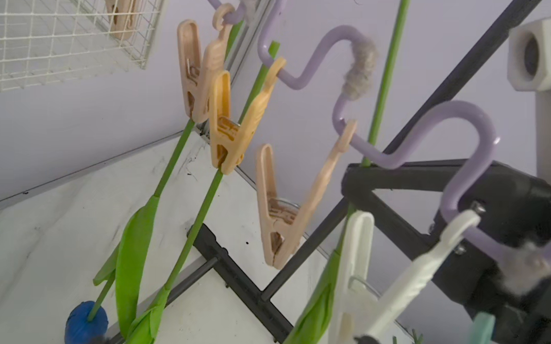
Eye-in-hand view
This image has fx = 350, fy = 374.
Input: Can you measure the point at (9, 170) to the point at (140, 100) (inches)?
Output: ~8.9 inches
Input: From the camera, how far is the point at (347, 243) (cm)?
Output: ~19.9 centimeters
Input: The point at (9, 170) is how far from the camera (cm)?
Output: ~44.6 centimeters
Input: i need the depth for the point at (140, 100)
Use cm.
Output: ~58.8 centimeters
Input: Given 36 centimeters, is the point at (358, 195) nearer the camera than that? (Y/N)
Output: Y
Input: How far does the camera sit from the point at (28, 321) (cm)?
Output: ~38.0 centimeters
